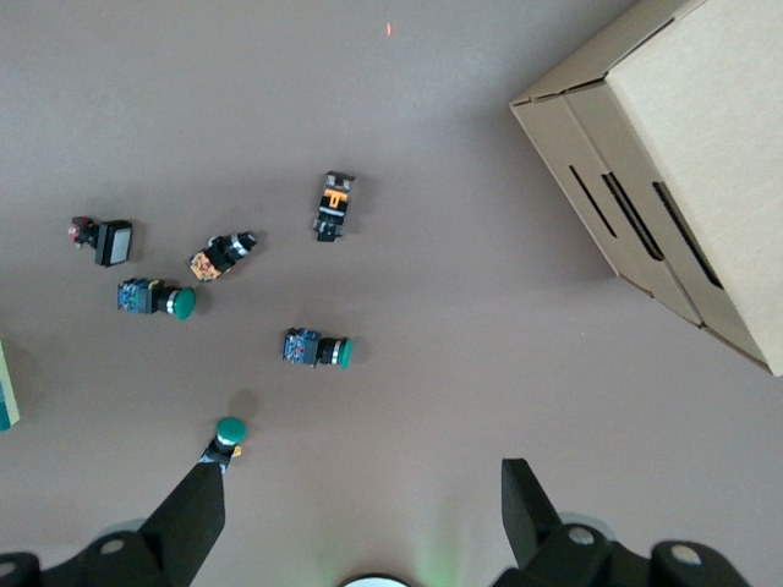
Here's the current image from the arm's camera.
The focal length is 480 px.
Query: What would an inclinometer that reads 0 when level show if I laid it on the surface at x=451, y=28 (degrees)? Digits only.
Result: 0
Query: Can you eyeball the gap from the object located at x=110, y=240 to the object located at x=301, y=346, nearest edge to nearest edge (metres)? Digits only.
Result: 0.204
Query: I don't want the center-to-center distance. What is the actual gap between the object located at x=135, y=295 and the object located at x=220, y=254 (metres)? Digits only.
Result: 0.023
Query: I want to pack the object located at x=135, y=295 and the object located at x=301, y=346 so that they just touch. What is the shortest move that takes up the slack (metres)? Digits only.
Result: 0.112
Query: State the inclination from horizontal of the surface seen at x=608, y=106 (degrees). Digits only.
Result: 90
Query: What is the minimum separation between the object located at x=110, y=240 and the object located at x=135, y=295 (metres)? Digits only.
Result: 0.021
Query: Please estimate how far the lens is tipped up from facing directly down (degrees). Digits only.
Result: 18
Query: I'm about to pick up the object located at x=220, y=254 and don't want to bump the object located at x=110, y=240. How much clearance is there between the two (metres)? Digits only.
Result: 0.075
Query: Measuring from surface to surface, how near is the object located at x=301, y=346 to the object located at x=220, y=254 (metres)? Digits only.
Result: 0.100
